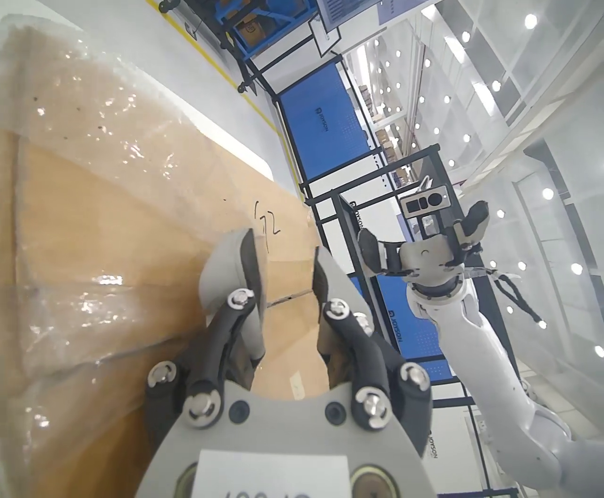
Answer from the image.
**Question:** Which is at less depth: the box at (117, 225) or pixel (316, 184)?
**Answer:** The box at (117, 225)

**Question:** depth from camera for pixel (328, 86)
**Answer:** Approx. 3.07 metres

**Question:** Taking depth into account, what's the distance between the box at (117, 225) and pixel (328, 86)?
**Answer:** Approx. 3.84 metres

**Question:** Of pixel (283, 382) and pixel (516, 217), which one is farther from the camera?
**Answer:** Pixel (516, 217)

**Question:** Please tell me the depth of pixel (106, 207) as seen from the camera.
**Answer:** Approx. 0.08 metres

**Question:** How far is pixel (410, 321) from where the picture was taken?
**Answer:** Approx. 2.65 metres

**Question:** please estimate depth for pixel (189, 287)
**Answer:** Approx. 0.10 metres

